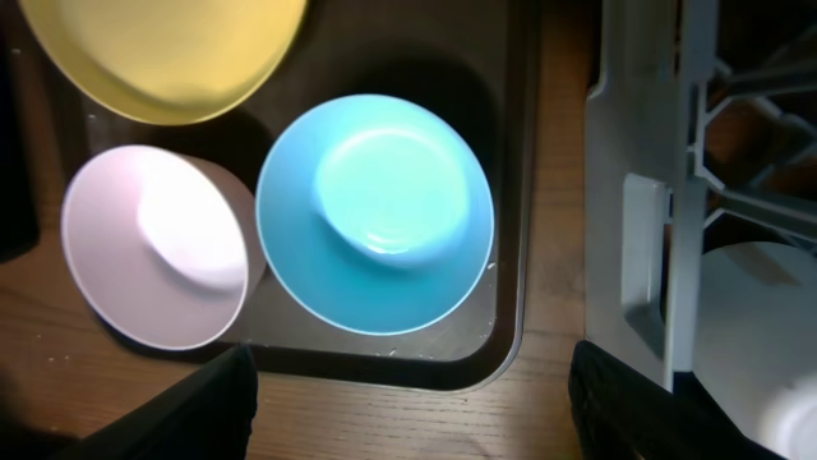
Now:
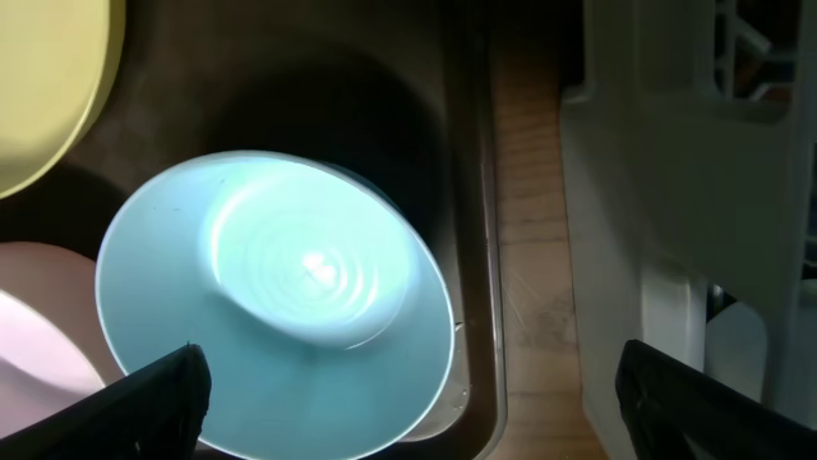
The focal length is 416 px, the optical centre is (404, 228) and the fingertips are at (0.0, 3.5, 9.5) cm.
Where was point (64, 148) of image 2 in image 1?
[248, 94]
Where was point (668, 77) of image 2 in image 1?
[639, 64]
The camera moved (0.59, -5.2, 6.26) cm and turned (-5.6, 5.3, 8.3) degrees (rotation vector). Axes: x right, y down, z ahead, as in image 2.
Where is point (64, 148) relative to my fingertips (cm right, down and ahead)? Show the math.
Match in image 1: (248, 94)
Lens distortion: small
Without the rotation = (248, 94) rotated by (5.6, -5.3, -8.3) degrees = (173, 70)
Parallax in x = 173 - 64 = 109 px
Pixels from centre = 173 - 404 = -231 px
Depth = (focal length · move right - pixels from centre · move ahead) / parallax = (416 · 0.59 - (-231) · 6.26) / 109 = (245.44 - (-1446.06)) / 109 = 1691.5 / 109 = 15.5 cm
Right of the camera = (x - centre x) · depth / focal length = (64 - 404) · 15.5 / 416 = -12.7 cm
Down from the camera = (y - centre y) · depth / focal length = (148 - 228) · 15.5 / 416 = -3.0 cm
From the fingertips = (right, down, depth) - fingertips = (-12.7, -3.0, 15.5) - (0.0, 3.5, 9.5) = (-12.7, -6.5, 6.0) cm
If I closed now, would that point be between the fingertips? no
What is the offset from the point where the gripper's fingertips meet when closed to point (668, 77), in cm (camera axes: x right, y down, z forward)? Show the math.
Match in image 1: (639, 64)
Lens distortion: small
Without the rotation = (639, 64) rotated by (5.6, -5.3, -8.3) degrees = (572, -6)
Parallax in x = 572 - 668 = -96 px
Pixels from centre = 572 - 404 = 168 px
Depth = (focal length · move right - pixels from centre · move ahead) / parallax = (416 · 0.59 - 168 · 6.26) / (-96) = (245.44 - 1051.68) / (-96) = -806.24 / (-96) = 8.4 cm
Right of the camera = (x - centre x) · depth / focal length = (668 - 404) · 8.4 / 416 = 5.3 cm
Down from the camera = (y - centre y) · depth / focal length = (77 - 228) · 8.4 / 416 = -3.0 cm
From the fingertips = (right, down, depth) - fingertips = (5.3, -3.0, 8.4) - (0.0, 3.5, 9.5) = (5.3, -6.5, -1.1) cm
If I closed now, would that point be between the fingertips? no
